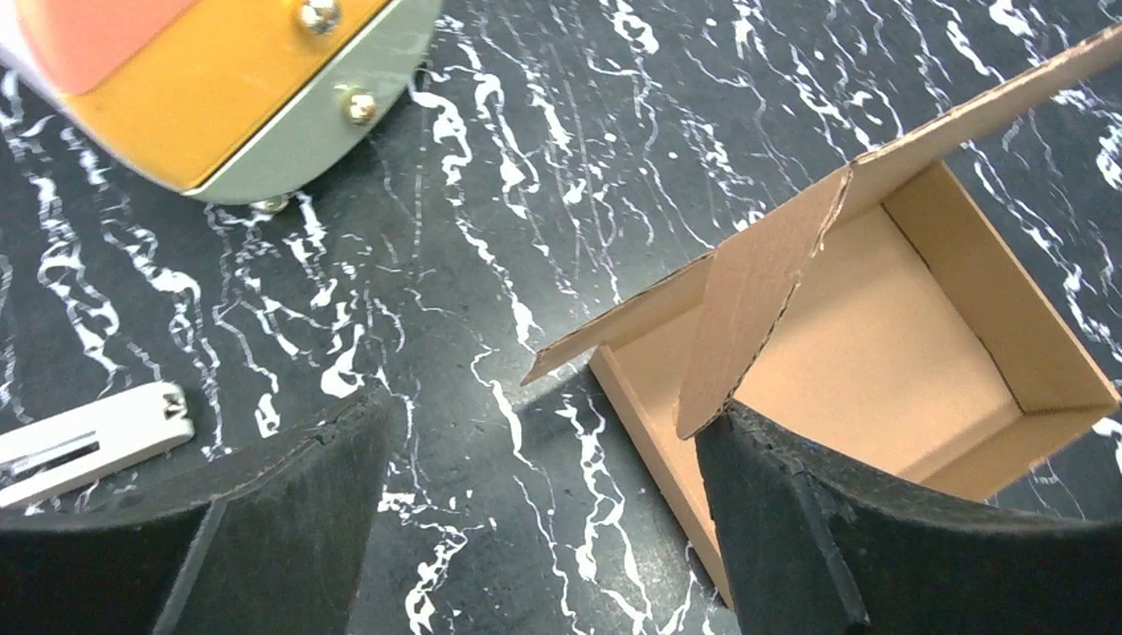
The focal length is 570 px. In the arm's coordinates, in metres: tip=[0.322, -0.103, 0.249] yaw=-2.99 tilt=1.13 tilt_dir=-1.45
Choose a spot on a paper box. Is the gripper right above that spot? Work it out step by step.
Paper box: pixel (863, 318)
Going straight down, the gripper lands at: (522, 437)
Offset right in the image: about 0.241 m
Offset up in the image: about 0.085 m
Image right, in the arm's axes = (cos(yaw), sin(yaw)) = (cos(-2.99), sin(-2.99)) = (-0.989, -0.151)
Image up, in the arm's axes = (-sin(yaw), cos(yaw)) = (0.151, -0.989)
Move = offset right * image right + offset up * image up = 0.241 * (-0.989, -0.151) + 0.085 * (0.151, -0.989) = (-0.226, -0.120) m
Goal = tip + move = (0.322, -0.103) + (-0.226, -0.120) = (0.096, -0.223) m
Distance to move = sqrt((-0.226)^2 + (-0.120)^2) = 0.256 m
Lined up (within 0.02 m)? 0.256 >= 0.02, so no
